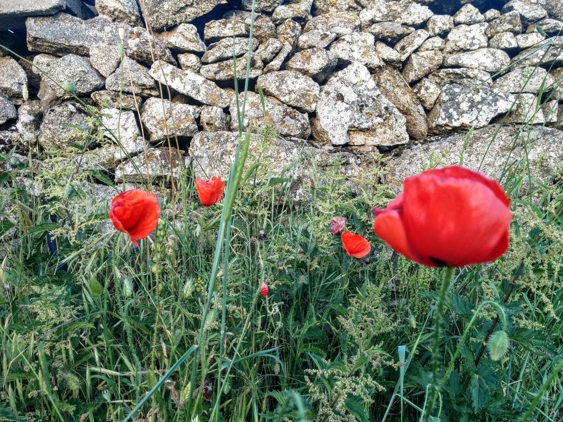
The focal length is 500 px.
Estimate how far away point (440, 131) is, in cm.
209.1
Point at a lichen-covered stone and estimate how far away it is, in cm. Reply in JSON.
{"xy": [357, 112], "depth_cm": 205.4}
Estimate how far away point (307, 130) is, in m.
2.022
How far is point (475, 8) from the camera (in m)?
2.237
